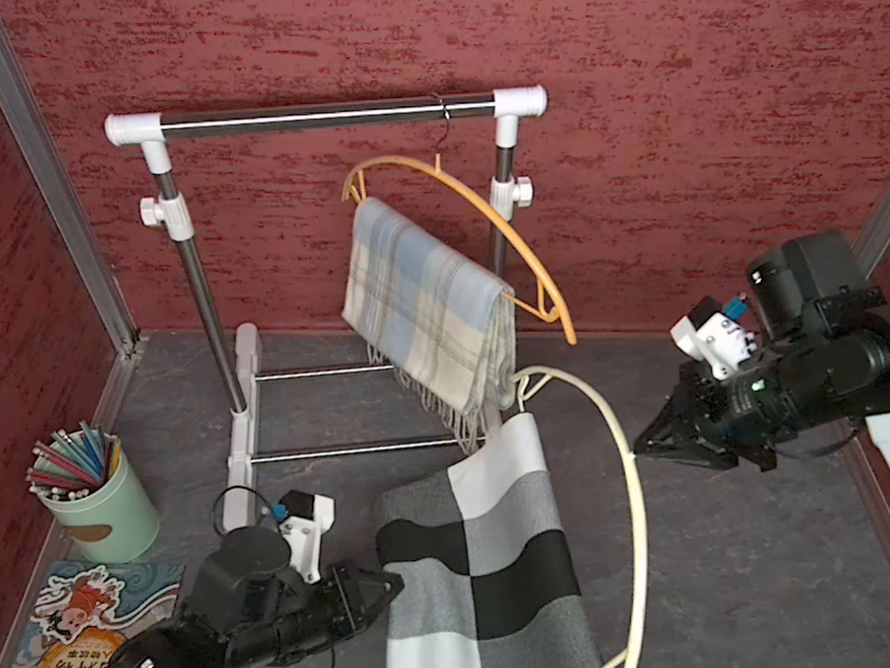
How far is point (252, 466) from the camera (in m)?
1.035
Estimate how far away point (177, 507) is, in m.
1.022
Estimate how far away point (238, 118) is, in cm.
71.4
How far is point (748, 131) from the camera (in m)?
0.980
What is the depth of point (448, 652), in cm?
71.0
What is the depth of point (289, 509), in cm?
69.0
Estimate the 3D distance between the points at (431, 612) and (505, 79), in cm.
65.6
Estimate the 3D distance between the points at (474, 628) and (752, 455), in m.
0.332
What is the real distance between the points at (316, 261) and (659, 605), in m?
0.719
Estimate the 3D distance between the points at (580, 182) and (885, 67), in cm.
39.8
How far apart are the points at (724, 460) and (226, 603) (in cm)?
40.5
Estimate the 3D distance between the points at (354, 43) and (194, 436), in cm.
59.8
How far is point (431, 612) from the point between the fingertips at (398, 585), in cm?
4.3
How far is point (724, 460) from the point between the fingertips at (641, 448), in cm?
8.4
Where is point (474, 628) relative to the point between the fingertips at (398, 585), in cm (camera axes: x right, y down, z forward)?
7.6, 4.7, 1.0
